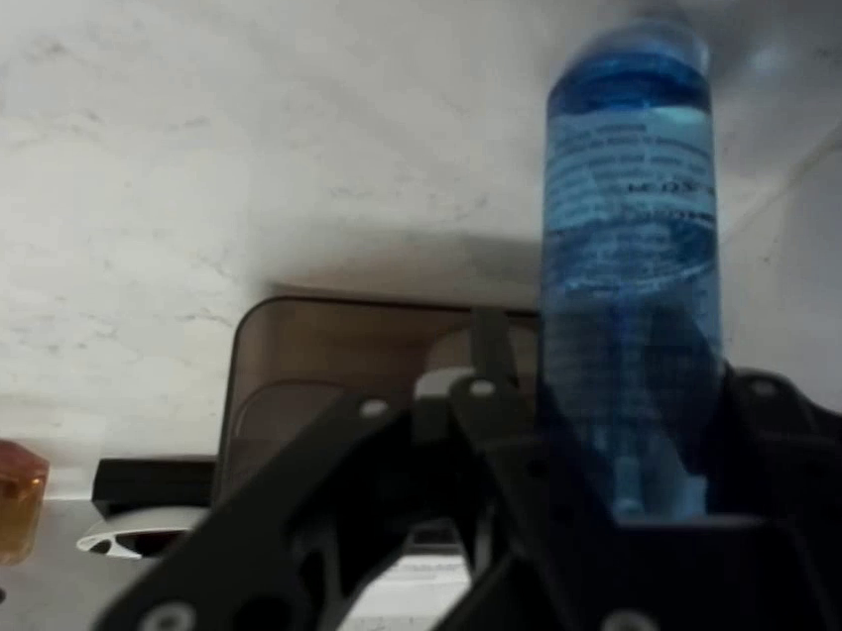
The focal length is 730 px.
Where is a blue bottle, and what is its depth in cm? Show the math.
Location: (630, 280)
Edge pixels: (542, 272), (716, 268)
Size in pixels = sqrt((716 - 542)**2 + (272 - 268)**2) = 174 px
Actual size ~ 3.1 cm
Distance from the camera = focal length * actual size / size in pixels = 730 * 3.1 / 174 = 13.0 cm
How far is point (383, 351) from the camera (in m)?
0.211
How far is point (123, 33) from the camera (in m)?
0.127
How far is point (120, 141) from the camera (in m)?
0.151
